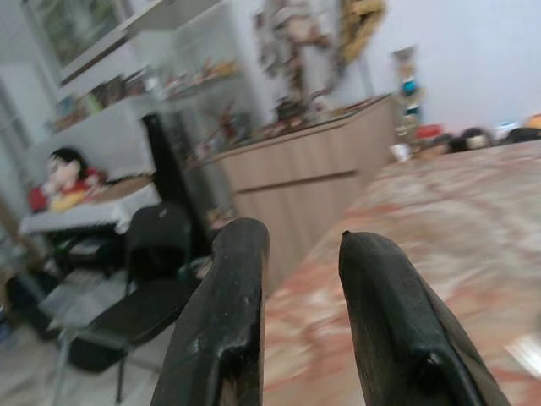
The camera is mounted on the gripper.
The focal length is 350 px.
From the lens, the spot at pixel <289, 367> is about 37 cm away.
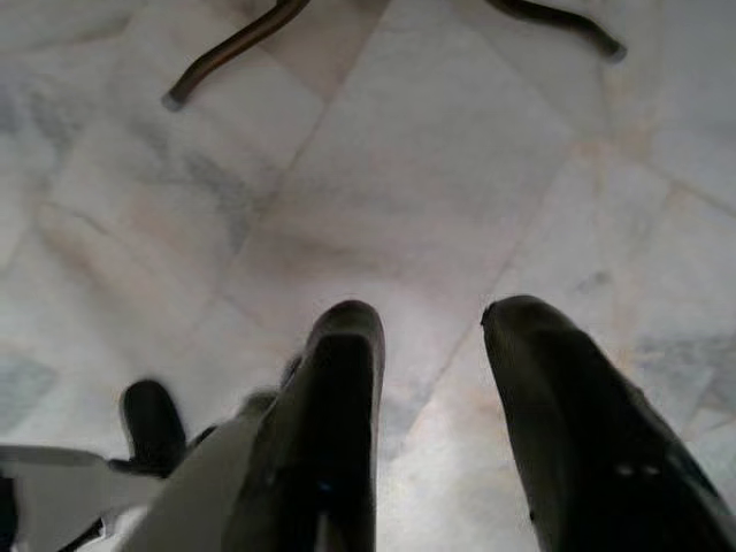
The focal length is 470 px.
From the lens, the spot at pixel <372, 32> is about 65 cm away.
